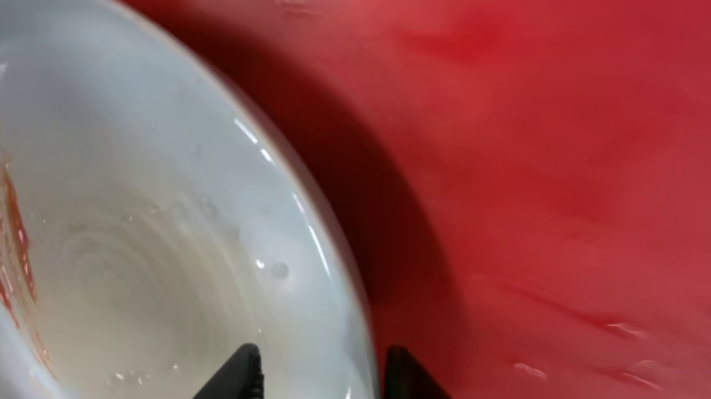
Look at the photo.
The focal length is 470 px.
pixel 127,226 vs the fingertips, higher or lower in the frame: higher
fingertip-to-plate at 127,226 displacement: 5.3 cm left, 1.1 cm up, 3.8 cm forward
